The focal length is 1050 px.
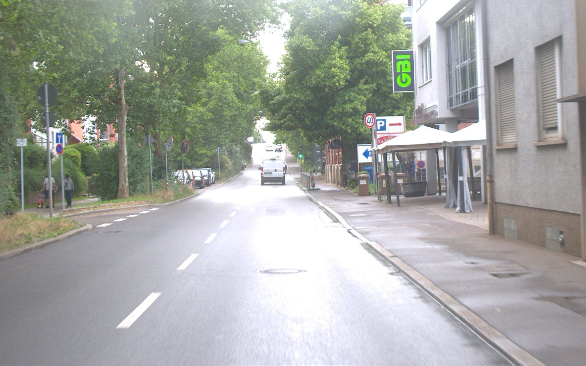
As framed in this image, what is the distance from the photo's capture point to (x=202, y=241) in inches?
838

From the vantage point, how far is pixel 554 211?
1686 centimetres

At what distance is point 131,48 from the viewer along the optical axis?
136 feet

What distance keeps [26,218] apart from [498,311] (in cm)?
1616

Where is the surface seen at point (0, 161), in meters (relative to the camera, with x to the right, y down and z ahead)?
(-6.11, -0.36, 22.01)

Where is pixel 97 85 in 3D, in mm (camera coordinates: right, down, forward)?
(-8290, -4001, 44755)

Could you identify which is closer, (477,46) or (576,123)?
(576,123)

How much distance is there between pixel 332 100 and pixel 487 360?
2140 inches

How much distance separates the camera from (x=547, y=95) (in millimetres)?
17093

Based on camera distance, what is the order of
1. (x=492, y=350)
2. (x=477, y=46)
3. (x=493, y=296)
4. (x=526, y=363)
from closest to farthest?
1. (x=526, y=363)
2. (x=492, y=350)
3. (x=493, y=296)
4. (x=477, y=46)

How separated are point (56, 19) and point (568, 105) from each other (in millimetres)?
17488

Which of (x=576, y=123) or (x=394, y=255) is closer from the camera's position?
(x=576, y=123)

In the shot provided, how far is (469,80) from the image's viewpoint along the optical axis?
119ft

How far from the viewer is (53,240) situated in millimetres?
21336

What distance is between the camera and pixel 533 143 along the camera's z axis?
18033 millimetres

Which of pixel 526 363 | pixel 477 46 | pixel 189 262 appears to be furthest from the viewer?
pixel 477 46

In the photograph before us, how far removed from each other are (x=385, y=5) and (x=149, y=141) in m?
21.0

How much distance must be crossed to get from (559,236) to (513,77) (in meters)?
4.23

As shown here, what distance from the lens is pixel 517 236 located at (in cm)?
1971

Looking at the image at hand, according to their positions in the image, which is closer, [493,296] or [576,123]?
[493,296]

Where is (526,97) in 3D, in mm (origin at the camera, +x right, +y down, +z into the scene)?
(4159, -1445, 18503)

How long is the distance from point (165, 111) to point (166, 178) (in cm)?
391

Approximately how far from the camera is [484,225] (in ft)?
78.4
